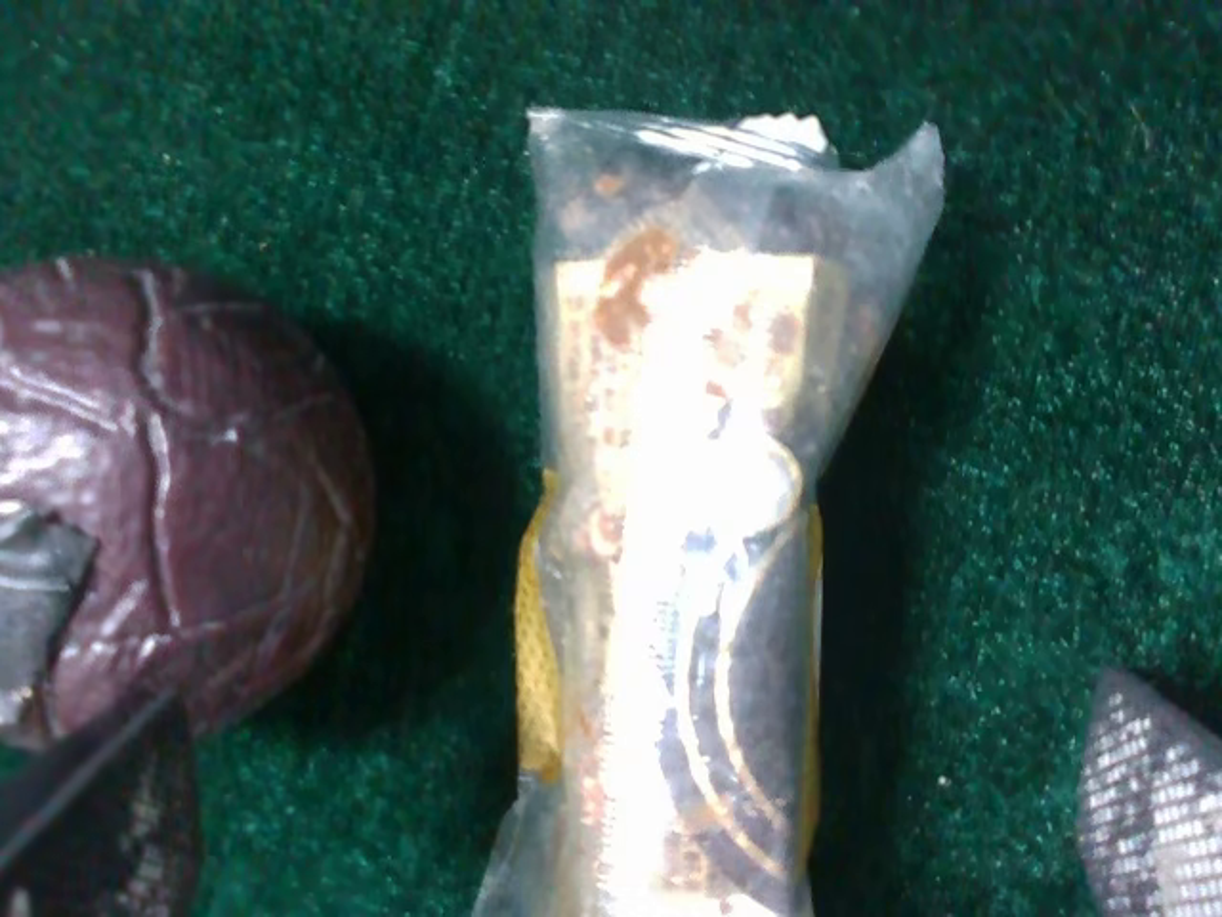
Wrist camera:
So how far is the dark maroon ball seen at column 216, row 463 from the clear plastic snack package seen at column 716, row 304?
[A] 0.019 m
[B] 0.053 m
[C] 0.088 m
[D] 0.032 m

[B] 0.053 m

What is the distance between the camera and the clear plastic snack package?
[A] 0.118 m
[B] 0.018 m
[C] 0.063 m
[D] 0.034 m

[A] 0.118 m

